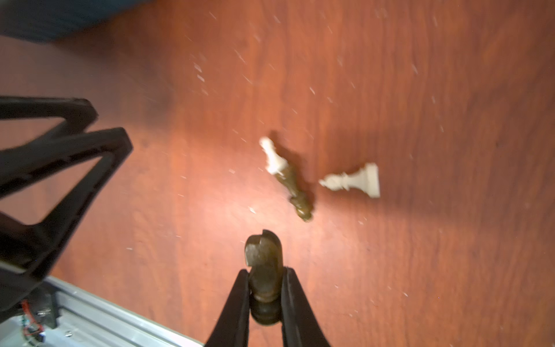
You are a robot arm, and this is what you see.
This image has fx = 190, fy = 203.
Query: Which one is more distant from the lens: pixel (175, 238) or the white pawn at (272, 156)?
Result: pixel (175, 238)
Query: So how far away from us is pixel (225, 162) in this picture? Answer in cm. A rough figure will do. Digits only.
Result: 17
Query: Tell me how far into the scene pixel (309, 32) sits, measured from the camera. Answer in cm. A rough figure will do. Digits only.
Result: 13
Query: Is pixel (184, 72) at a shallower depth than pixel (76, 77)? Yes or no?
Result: Yes
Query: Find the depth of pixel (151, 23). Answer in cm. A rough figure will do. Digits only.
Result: 17
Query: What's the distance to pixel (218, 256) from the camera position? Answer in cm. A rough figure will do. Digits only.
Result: 19
